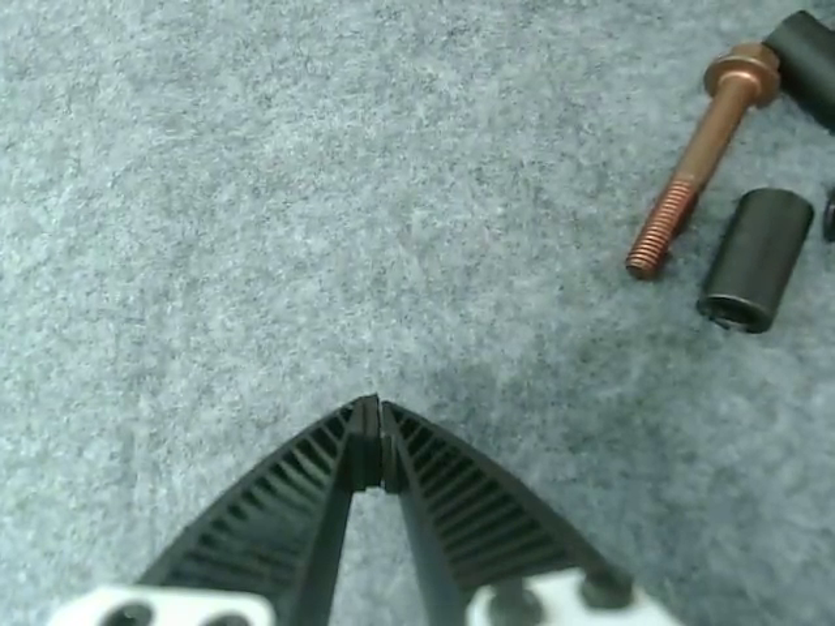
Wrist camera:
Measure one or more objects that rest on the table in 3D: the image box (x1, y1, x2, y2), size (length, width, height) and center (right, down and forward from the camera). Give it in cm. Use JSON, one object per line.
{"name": "copper flanged bolt", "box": [625, 43, 780, 280], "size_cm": [7.5, 1.9, 1.6], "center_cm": [7.7, -4.3, 16.7]}

